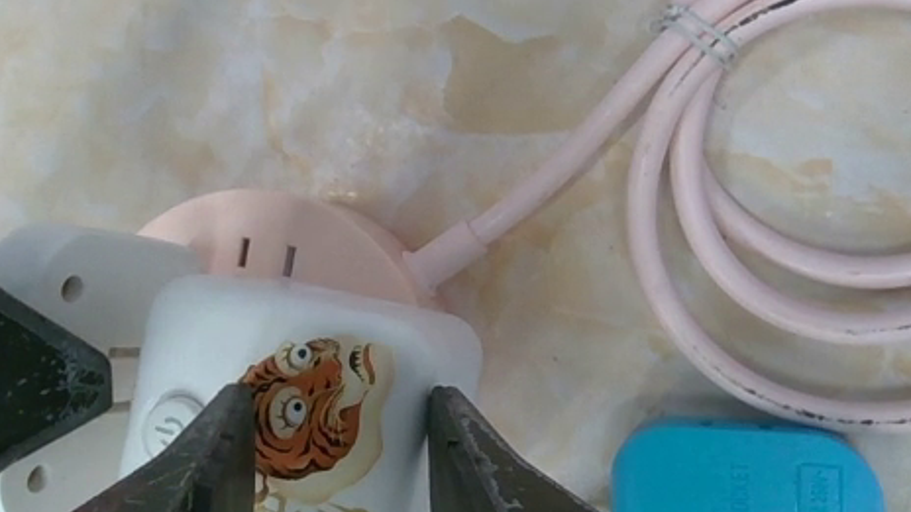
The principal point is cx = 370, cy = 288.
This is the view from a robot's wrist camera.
Find the slim white adapter in the camera frame (x right, y down, z forward) and report its coordinates in centimetres.
(-6.3, -0.4, 16.8)
how far away is the pink round socket from the gripper's fingertips in x, y and z? use centimetres and camera axes x right, y down, z forward, measuring from the fingertips.
(-2.0, -3.5, 6.1)
